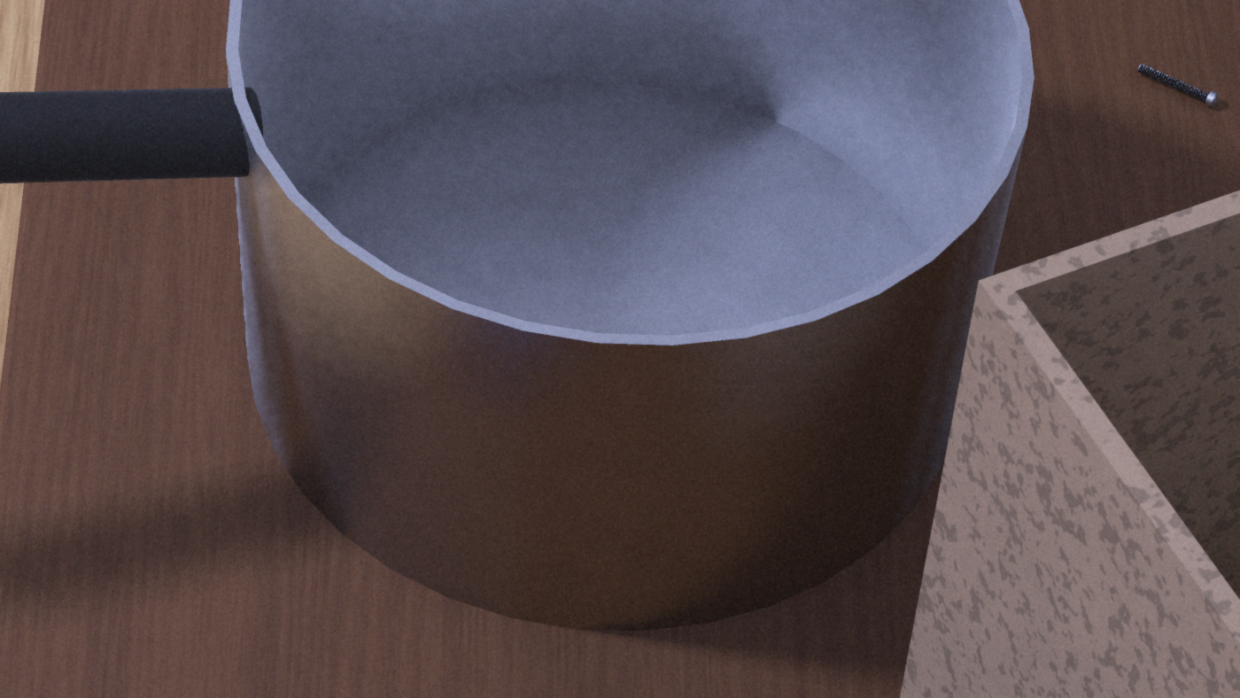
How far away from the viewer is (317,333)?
3.094 ft

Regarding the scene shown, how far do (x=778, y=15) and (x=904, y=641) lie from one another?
0.618 ft

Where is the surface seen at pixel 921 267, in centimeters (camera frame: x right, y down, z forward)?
(7.1, -1.9, 91.3)

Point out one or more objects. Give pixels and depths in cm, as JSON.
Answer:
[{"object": "bolt", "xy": [1180, 85], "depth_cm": 111.5}]

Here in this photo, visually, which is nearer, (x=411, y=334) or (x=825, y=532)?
(x=411, y=334)

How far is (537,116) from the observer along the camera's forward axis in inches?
42.98

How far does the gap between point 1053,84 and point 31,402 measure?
311 mm

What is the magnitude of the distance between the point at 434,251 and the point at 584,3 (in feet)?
0.28

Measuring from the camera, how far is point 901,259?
3.491 ft

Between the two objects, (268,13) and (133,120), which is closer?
(133,120)

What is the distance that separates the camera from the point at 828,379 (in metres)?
0.92

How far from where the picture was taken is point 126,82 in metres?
1.10

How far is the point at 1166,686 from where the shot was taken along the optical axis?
0.75 meters

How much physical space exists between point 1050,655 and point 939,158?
0.27 m

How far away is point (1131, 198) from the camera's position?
42.88 inches

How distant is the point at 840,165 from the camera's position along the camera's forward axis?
3.563 feet

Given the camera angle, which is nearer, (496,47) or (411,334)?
(411,334)

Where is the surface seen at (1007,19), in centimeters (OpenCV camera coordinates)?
(9.8, -8.3, 97.4)
